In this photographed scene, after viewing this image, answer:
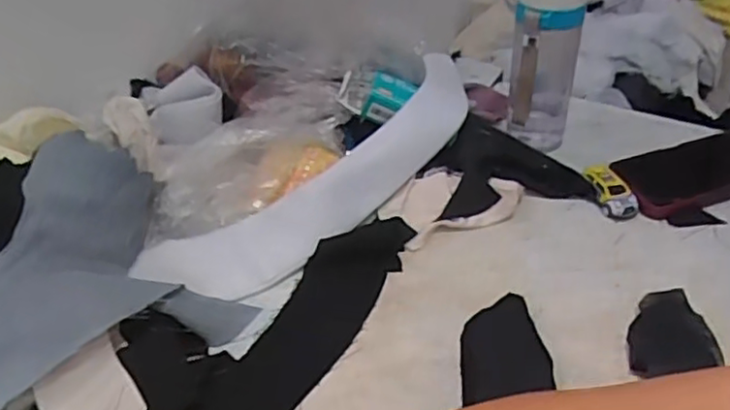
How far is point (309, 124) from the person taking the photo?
638 mm

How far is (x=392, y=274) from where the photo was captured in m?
0.571

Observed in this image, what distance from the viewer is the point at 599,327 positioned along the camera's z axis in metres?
0.518

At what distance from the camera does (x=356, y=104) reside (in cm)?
68.7

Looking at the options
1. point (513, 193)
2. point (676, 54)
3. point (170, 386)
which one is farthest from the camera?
point (676, 54)

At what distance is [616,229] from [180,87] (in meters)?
0.447

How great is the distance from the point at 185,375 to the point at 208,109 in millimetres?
277

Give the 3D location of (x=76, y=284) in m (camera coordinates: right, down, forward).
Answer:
(-0.202, 0.055, 0.461)

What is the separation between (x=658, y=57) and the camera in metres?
1.432

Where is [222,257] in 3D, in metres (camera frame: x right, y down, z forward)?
(-0.120, 0.044, 0.556)

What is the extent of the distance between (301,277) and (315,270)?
14mm

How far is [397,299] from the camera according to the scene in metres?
0.550

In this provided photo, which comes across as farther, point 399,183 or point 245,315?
point 399,183

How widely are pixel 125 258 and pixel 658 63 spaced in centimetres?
128.2

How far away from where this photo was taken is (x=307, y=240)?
570mm

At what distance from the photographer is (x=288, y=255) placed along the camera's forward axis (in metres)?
0.566

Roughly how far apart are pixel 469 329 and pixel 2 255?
345mm

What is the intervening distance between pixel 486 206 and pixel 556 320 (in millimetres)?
132

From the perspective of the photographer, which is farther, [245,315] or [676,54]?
[676,54]

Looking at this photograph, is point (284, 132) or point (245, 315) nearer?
point (245, 315)

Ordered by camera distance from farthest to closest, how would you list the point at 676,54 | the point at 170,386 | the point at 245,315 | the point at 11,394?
1. the point at 676,54
2. the point at 245,315
3. the point at 170,386
4. the point at 11,394

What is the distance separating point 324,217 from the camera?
0.584m

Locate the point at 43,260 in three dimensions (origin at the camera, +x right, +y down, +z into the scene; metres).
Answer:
(-0.227, 0.039, 0.465)
